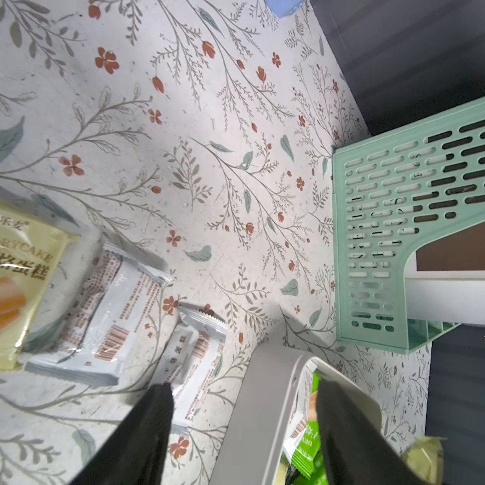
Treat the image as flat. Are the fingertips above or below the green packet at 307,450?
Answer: above
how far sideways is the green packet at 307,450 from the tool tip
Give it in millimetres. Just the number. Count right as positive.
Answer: 65
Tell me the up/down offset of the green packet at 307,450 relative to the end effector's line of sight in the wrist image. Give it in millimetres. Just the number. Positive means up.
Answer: -201
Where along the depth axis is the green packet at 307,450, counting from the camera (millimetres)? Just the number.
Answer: 265
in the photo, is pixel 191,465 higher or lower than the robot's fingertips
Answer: lower
